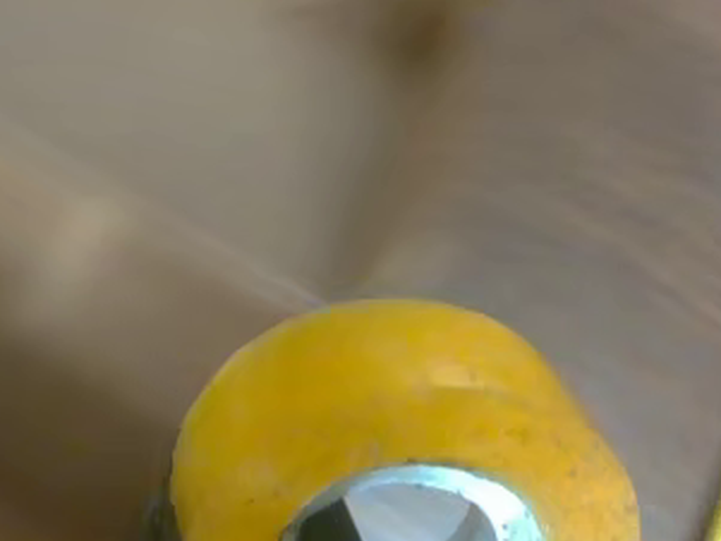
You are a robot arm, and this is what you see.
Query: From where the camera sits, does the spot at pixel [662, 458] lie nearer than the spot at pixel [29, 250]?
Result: nope
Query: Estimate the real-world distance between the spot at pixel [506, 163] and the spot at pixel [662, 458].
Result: approx. 146 millimeters
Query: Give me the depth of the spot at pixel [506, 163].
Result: approx. 333 millimeters
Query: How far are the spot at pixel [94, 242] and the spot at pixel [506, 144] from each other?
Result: approx. 175 millimeters
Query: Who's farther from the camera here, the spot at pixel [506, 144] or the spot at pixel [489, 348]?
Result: the spot at pixel [506, 144]
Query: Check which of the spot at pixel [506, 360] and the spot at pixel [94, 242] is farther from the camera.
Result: the spot at pixel [94, 242]
